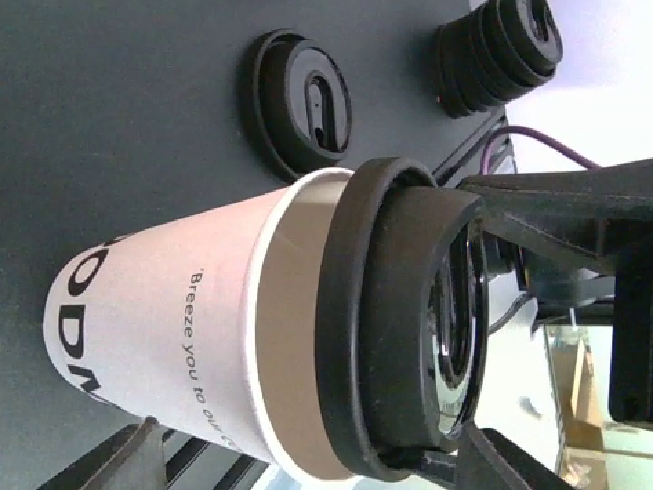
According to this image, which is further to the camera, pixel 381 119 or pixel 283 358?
pixel 381 119

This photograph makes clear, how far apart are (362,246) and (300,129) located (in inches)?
7.24

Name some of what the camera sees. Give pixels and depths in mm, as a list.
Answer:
- loose lid (304, 101): 300 mm
- cup (189, 338): 130 mm
- black lid (396, 320): 116 mm
- desk (32, 98): 191 mm

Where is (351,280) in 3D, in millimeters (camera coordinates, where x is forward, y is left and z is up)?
(116, -5, -8)

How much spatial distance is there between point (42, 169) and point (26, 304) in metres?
0.049

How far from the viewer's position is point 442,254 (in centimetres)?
12.3

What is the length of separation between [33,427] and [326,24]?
291mm

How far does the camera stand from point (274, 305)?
12.7cm

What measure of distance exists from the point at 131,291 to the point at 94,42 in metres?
0.120

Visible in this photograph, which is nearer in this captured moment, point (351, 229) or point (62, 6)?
point (351, 229)

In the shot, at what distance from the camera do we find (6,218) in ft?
0.592

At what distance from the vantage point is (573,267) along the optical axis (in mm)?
187

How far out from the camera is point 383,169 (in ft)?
0.444

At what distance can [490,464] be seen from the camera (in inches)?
3.03

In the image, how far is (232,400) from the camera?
0.124 meters

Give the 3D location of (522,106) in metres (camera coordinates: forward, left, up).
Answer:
(0.691, -0.245, 0.172)

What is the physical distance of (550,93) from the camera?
0.666m

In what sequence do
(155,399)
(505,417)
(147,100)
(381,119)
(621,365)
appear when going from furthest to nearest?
(505,417) > (381,119) > (147,100) > (621,365) > (155,399)
